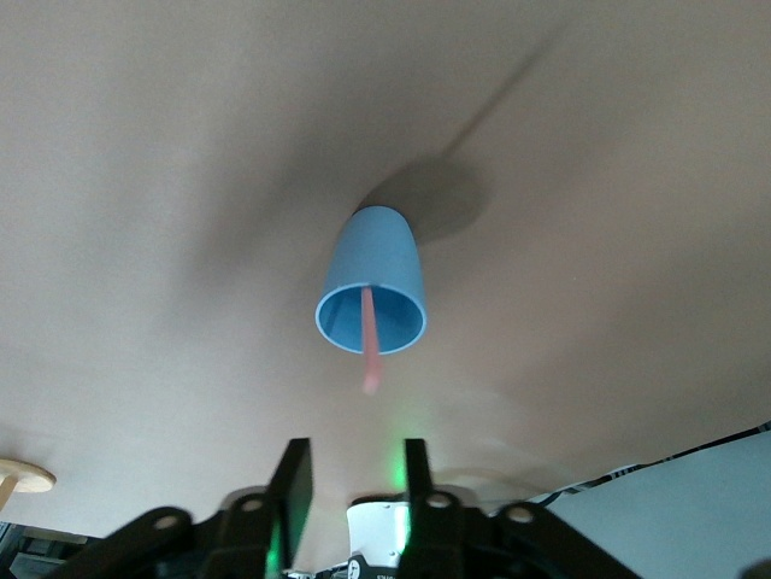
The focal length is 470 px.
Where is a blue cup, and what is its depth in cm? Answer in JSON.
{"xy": [376, 252], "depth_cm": 31.7}
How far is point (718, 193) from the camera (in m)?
0.367
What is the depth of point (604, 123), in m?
0.328
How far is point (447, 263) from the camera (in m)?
0.431
